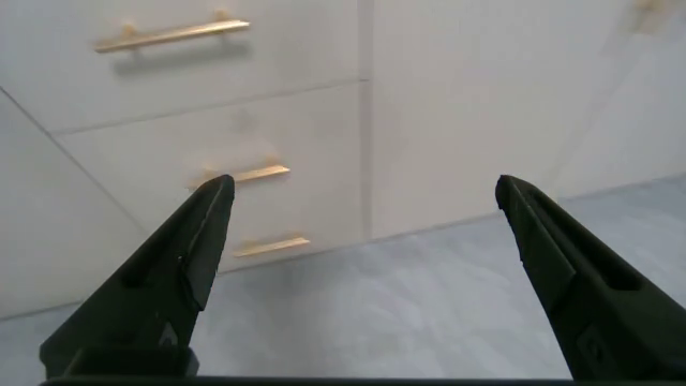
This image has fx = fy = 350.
Measured from the camera, the farther of the surface at x=453, y=194 and the surface at x=516, y=55 is the surface at x=453, y=194.
As the crow flies, the surface at x=114, y=144 to the surface at x=307, y=79 is 286 mm.
Relative to the camera, the surface at x=374, y=207 sits at a depth of 807 mm.
